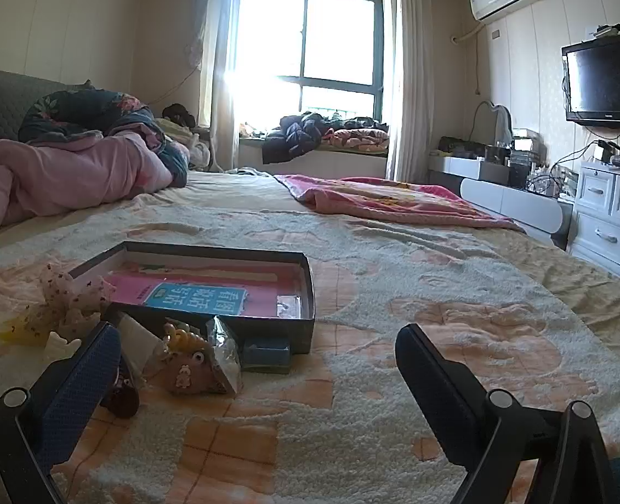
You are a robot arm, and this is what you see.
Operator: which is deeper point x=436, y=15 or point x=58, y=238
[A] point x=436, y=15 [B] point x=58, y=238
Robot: [A] point x=436, y=15
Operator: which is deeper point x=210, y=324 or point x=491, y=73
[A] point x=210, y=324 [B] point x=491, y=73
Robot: [B] point x=491, y=73
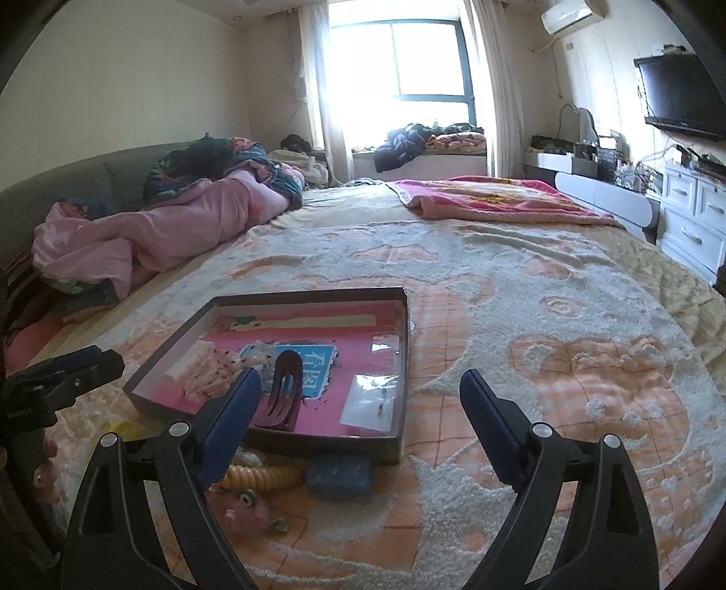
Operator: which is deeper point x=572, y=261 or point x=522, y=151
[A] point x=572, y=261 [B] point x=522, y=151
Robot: [B] point x=522, y=151
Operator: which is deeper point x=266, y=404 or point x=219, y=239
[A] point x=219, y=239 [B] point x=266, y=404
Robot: [A] point x=219, y=239
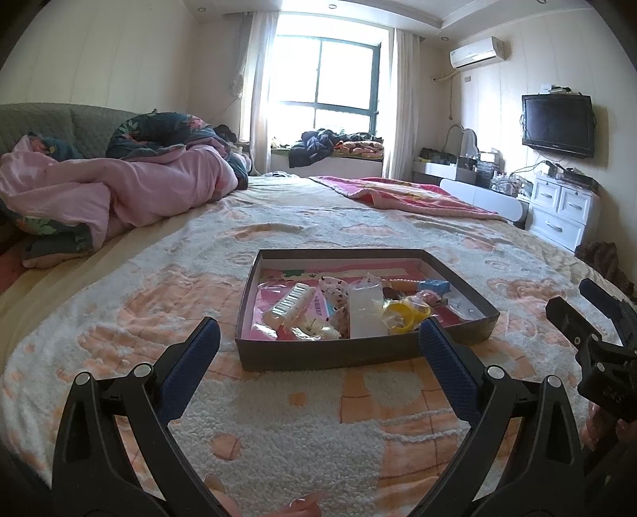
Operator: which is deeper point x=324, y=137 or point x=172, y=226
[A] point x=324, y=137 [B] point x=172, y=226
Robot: [A] point x=324, y=137
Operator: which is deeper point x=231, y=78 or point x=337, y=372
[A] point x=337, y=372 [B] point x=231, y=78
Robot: [B] point x=231, y=78
